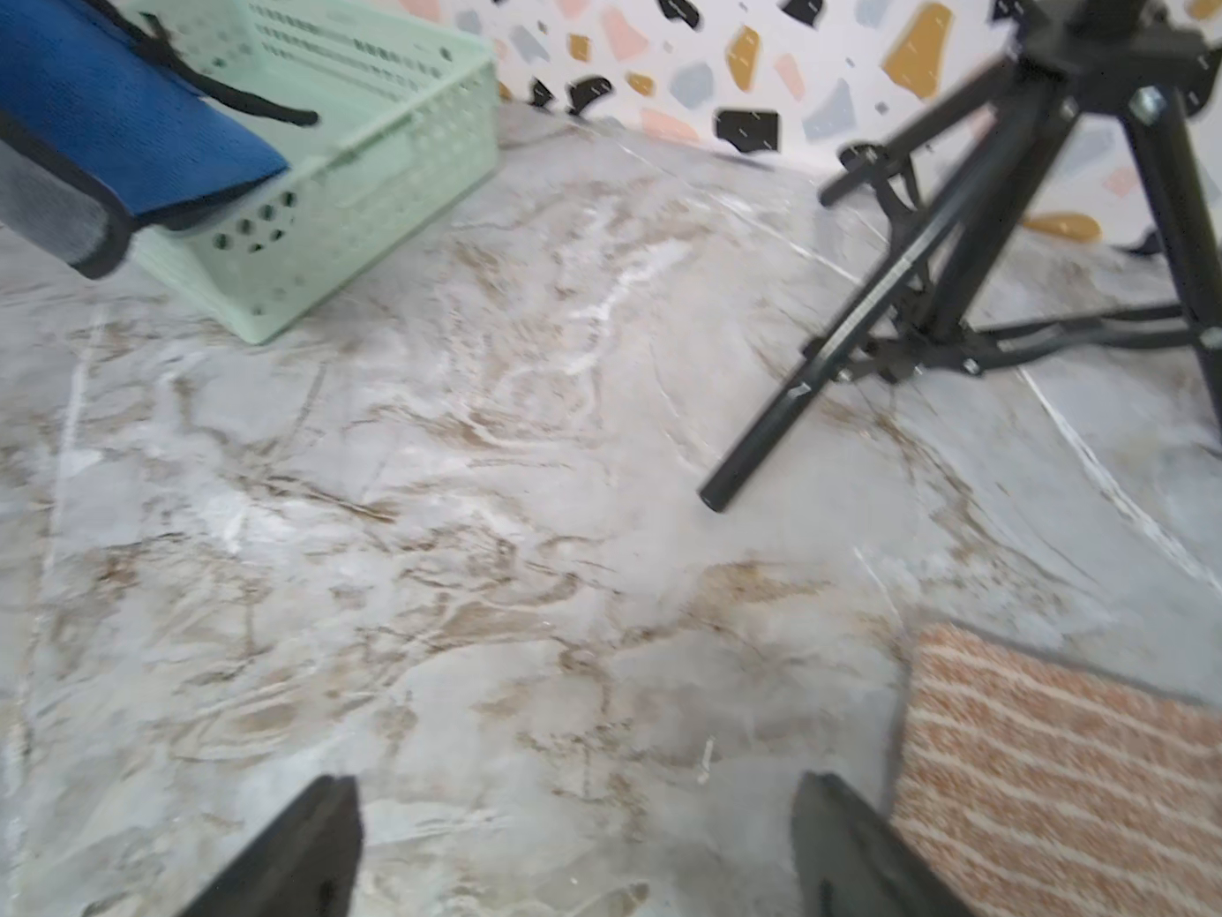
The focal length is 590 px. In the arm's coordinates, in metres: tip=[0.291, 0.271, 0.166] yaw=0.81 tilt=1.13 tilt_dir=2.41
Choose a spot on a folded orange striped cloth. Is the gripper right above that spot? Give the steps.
Folded orange striped cloth: pixel (1073, 810)
Where the gripper would land: (604, 893)
Error right in the image ≈ 0.163 m
Error up in the image ≈ 0.022 m
Image right, in the arm's axes = (cos(yaw), sin(yaw)) = (cos(0.81), sin(0.81)) = (0.689, 0.724)
Image up, in the arm's axes = (-sin(yaw), cos(yaw)) = (-0.724, 0.689)
Move = error right * image right + error up * image up = 0.163 * (0.689, 0.724) + 0.022 * (-0.724, 0.689) = (0.096, 0.133) m
Goal = tip + move = (0.291, 0.271) + (0.096, 0.133) = (0.387, 0.404) m
Length of the move = sqrt(0.096^2 + 0.133^2) = 0.164 m
Lined up (within 0.02 m)? 0.164 >= 0.02, so no
